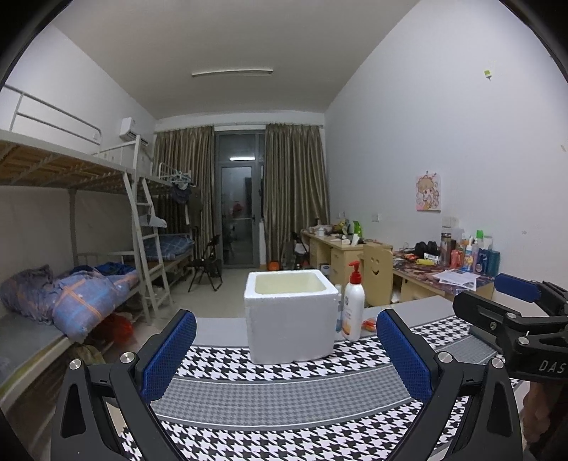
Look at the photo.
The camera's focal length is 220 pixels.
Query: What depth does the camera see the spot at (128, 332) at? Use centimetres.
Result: 133.5
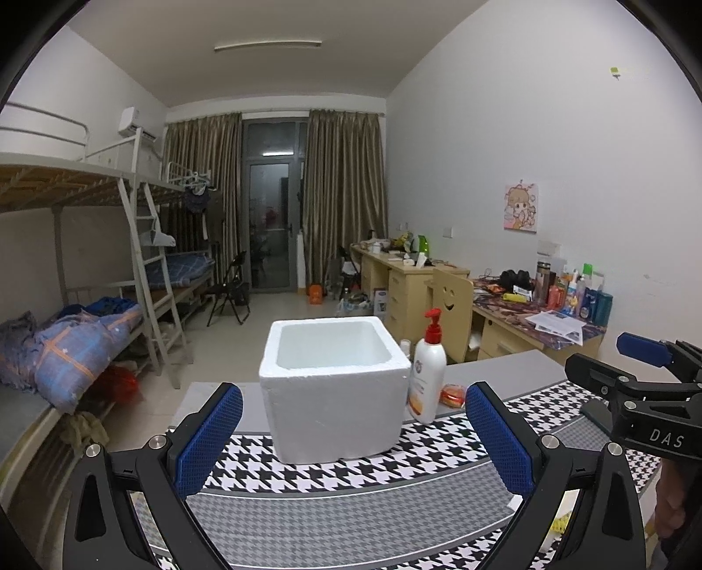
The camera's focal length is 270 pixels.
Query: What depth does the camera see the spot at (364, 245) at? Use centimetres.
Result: 317.8
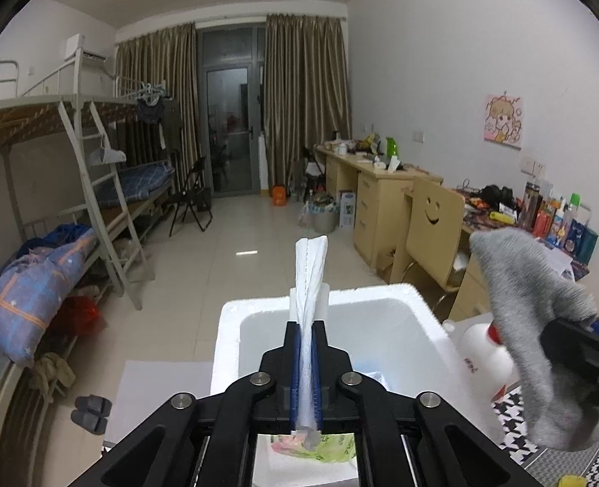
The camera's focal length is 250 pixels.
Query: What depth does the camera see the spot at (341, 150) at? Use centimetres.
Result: 241.4
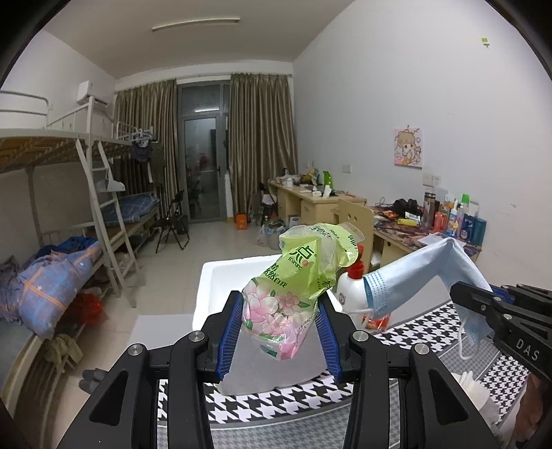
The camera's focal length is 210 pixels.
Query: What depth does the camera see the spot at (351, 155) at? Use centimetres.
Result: 204.3
